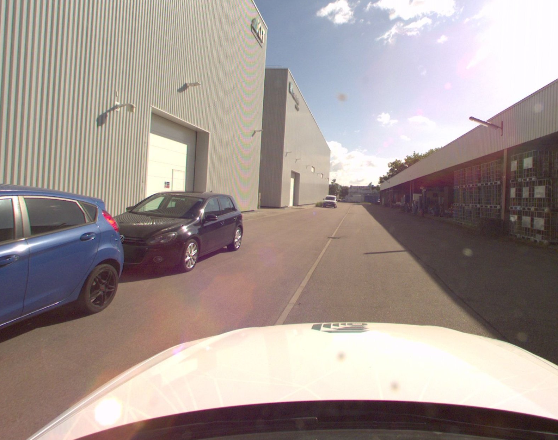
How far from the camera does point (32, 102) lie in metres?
8.91

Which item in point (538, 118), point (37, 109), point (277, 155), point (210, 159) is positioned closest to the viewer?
point (37, 109)

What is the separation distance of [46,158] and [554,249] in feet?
48.0

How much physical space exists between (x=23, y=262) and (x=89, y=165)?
8.06 metres

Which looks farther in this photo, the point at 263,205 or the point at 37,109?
the point at 263,205

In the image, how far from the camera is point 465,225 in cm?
1876

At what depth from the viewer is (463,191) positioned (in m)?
20.3

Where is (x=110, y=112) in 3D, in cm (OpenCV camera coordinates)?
(-504, -331, 1132)

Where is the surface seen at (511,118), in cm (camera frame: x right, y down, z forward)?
(1008, -431, 1304)

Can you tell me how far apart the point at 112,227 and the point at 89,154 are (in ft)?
23.0

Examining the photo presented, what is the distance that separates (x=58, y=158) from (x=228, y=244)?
15.9ft

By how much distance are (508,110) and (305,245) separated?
434 inches

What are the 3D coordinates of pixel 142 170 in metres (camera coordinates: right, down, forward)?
(-4.72, -1.81, 13.13)

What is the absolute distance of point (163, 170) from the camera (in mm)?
15687

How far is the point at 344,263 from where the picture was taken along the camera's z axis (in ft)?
26.3

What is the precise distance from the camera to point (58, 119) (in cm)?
962

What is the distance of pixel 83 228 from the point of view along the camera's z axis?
14.2 ft

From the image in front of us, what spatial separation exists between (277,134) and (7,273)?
33328 mm

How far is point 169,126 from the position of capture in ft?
51.8

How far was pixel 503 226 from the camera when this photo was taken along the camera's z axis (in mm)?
13739

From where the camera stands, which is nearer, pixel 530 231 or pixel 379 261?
pixel 379 261

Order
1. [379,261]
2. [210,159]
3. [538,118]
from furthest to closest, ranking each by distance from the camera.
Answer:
[210,159]
[538,118]
[379,261]

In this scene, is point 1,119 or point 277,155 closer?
point 1,119
